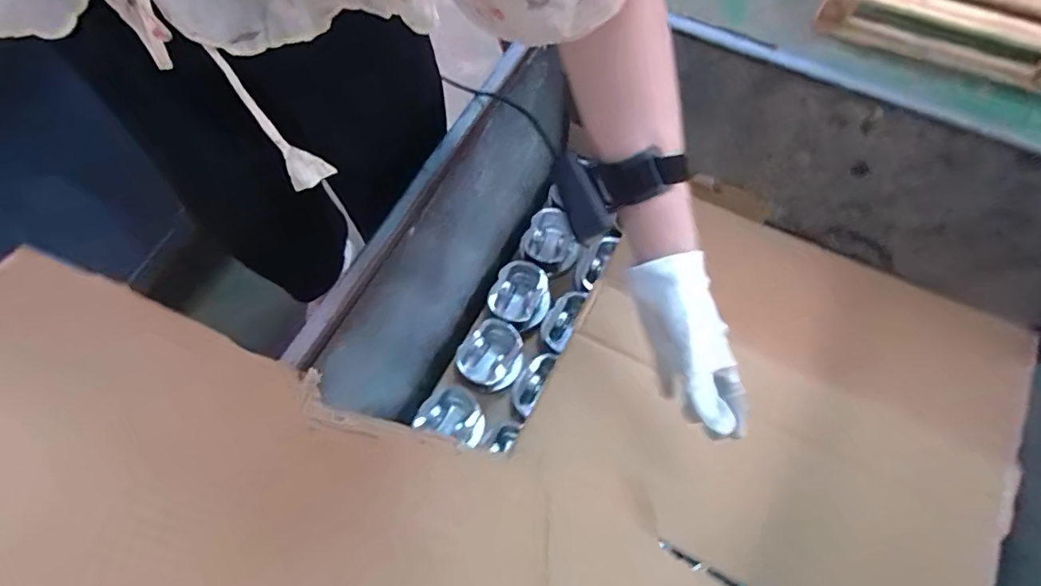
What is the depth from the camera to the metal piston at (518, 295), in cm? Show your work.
Edge pixels: (537, 265), (507, 321)
Actual size across the line of sight ≈ 9.7 cm
Size in pixels = √((537 − 507)² + (321 − 265)²) = 64 px
Focal length ≈ 530 px
Depth = focal length × actual size / size in pixels = 530 × 9.7 / 64 = 80.3 cm
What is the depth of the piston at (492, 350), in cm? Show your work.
Edge pixels: (514, 327), (470, 383)
Actual size across the line of sight ≈ 10.3 cm
Size in pixels = √((514 − 470)² + (383 − 327)²) = 71 px
Depth = focal length × actual size / size in pixels = 530 × 10.3 / 71 = 76.9 cm
